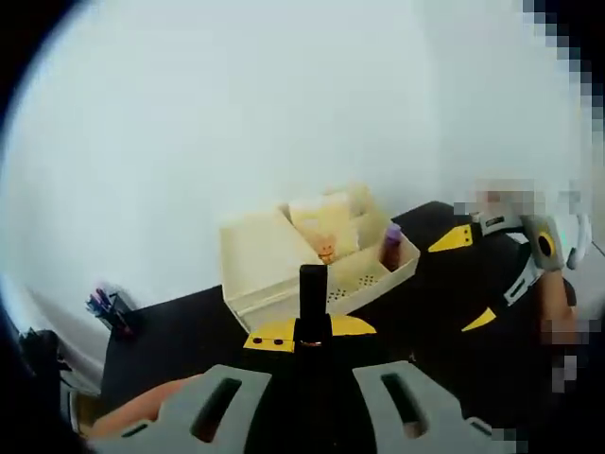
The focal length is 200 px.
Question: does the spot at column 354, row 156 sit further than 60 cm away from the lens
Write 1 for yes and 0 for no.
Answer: 0

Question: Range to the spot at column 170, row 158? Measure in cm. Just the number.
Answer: 29.1

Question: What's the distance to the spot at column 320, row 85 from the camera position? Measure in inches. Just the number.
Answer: 13.3

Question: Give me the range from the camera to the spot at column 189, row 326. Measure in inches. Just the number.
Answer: 13.5

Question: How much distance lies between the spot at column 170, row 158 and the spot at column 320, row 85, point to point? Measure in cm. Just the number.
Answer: 32.9

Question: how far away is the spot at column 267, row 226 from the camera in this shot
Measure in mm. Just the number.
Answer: 371

